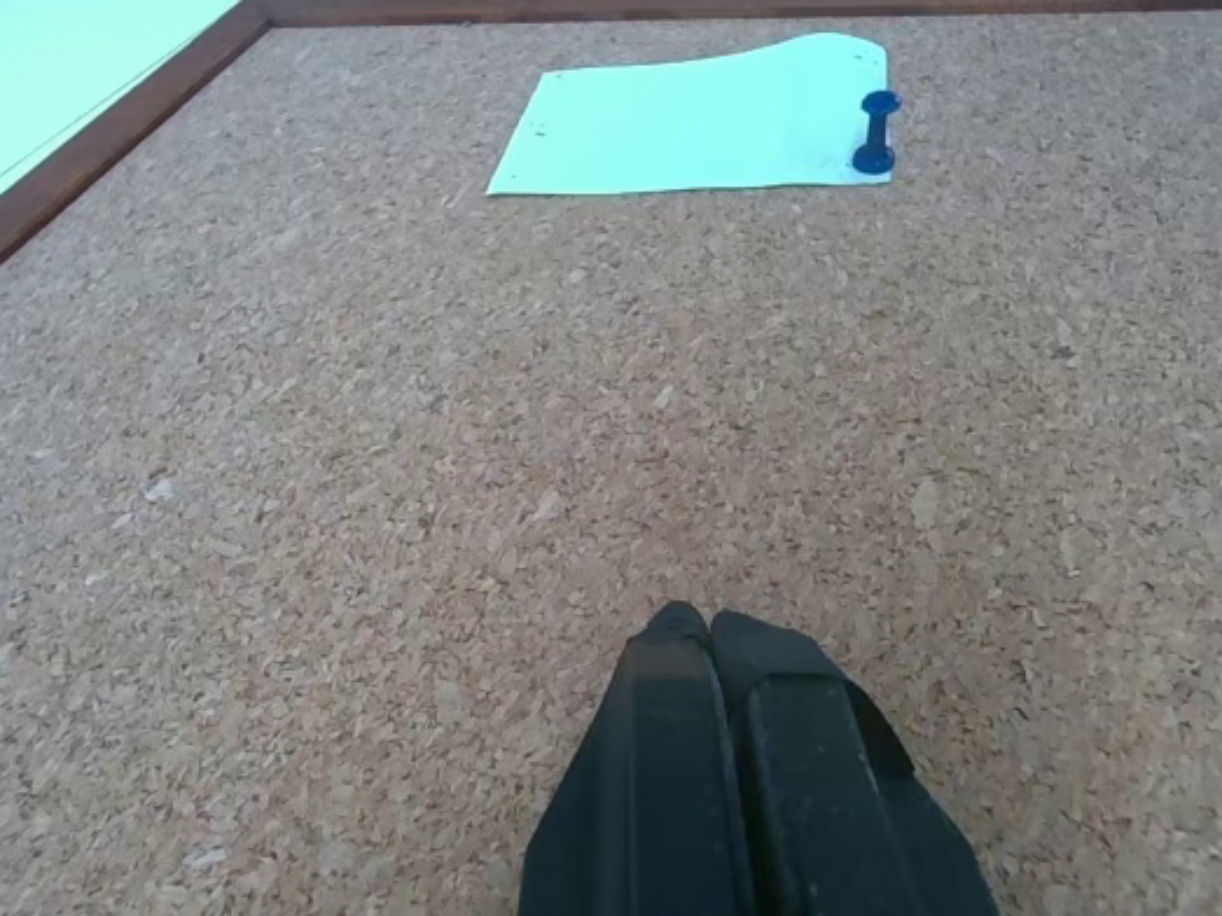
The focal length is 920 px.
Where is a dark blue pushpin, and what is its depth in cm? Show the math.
Position in the image: (882, 132)
Endpoints: (871, 174), (880, 91)
Size in the image = √((880 − 871)² + (174 − 91)²) = 83 px
Actual size ≈ 1.4 cm
Depth = focal length × actual size ÷ size in the image = 920 × 1.4 ÷ 83 = 15.5 cm
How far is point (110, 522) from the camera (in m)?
0.136
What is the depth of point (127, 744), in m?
0.111
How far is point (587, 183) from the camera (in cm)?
17.5
